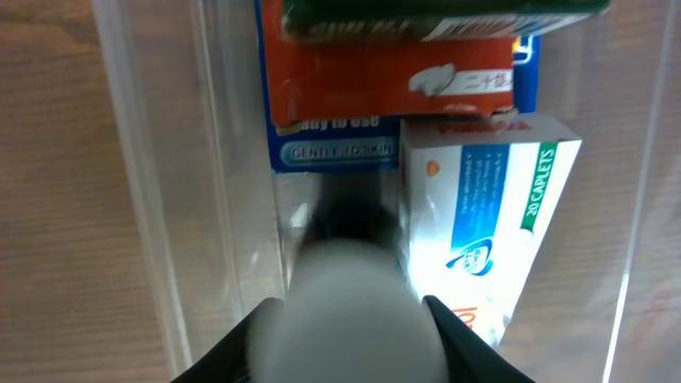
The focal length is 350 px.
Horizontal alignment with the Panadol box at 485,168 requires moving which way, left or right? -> Looks like right.
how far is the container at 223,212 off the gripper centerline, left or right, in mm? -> Maybe 57 mm left.
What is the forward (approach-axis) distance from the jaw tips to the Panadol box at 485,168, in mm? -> 21 mm.
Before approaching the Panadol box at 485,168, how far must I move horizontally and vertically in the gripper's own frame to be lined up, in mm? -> Shift 41 mm right and 35 mm up.
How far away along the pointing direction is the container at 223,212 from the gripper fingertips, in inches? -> 2.9 in in the pointing direction.
